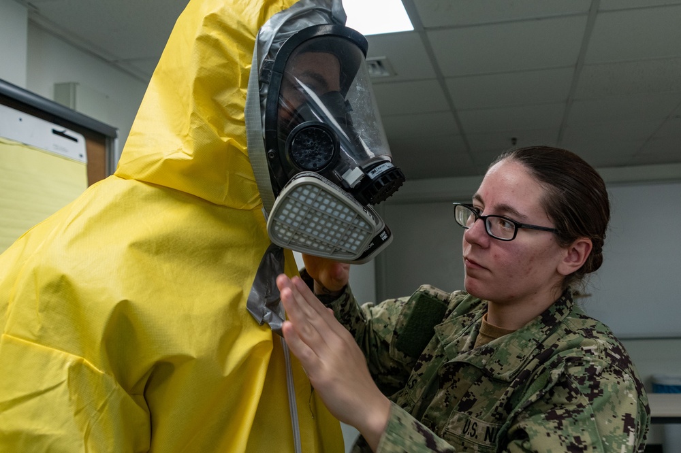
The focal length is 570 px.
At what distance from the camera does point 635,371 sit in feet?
3.66

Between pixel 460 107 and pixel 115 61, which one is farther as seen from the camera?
pixel 460 107

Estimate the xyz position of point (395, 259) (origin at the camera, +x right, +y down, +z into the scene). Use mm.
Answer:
(622, 375, 6488)

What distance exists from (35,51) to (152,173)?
6.97ft

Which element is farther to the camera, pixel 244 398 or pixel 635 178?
pixel 635 178

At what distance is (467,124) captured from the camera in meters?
4.21

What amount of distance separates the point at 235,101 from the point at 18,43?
1923 millimetres

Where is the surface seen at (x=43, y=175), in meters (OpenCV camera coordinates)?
(-1.15, -0.20, 2.21)

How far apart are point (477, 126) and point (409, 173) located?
1.80 m

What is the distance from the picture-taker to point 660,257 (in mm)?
5645

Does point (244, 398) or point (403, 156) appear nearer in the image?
point (244, 398)

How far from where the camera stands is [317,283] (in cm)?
132

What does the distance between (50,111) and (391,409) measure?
1966mm

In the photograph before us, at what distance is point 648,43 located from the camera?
278 centimetres

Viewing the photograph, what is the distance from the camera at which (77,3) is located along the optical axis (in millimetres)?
2293

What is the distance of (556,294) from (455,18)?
160 cm

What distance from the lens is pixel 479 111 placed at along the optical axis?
12.8 ft

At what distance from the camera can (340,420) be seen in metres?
0.86

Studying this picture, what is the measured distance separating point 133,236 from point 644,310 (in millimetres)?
5860

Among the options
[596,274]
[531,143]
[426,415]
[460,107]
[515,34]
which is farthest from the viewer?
[531,143]

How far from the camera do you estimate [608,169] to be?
5.82 meters

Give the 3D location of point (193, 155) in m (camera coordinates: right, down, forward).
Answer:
(-0.21, -0.10, 0.82)

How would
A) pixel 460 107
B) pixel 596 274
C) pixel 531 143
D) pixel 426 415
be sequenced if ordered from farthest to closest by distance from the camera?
pixel 531 143, pixel 460 107, pixel 596 274, pixel 426 415
